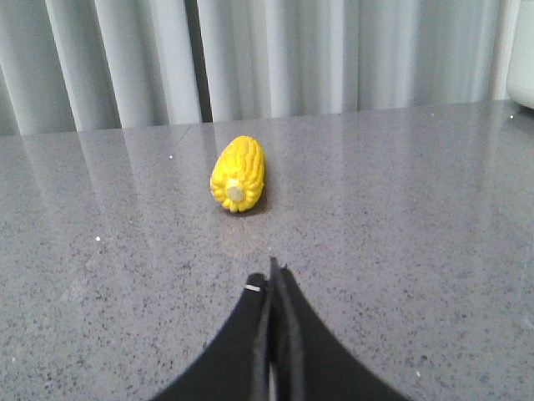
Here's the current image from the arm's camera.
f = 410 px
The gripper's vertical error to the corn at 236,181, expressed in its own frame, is 5 centimeters down.
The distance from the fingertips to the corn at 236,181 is 26 centimeters.
